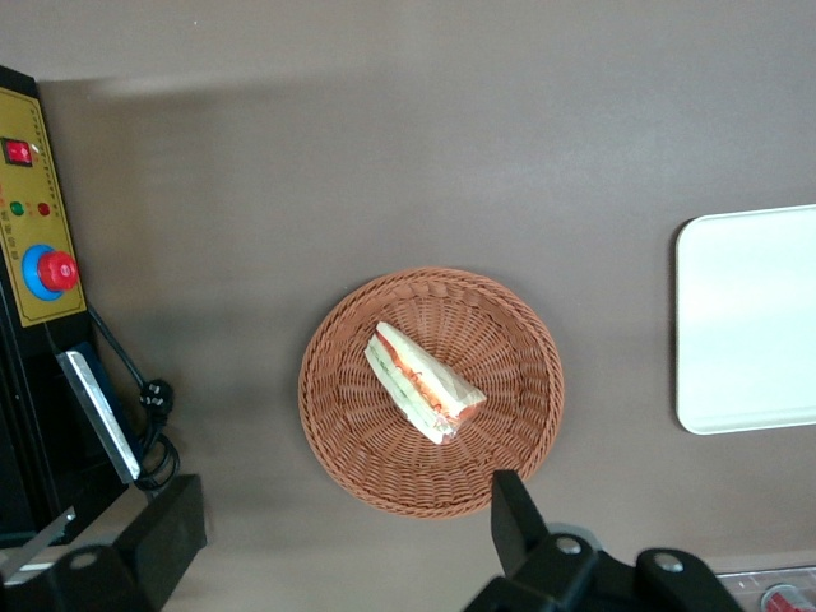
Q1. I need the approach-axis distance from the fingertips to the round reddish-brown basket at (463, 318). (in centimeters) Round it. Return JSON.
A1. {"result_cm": 41}

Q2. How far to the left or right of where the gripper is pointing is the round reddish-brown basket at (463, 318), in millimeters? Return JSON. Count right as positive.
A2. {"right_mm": 74}

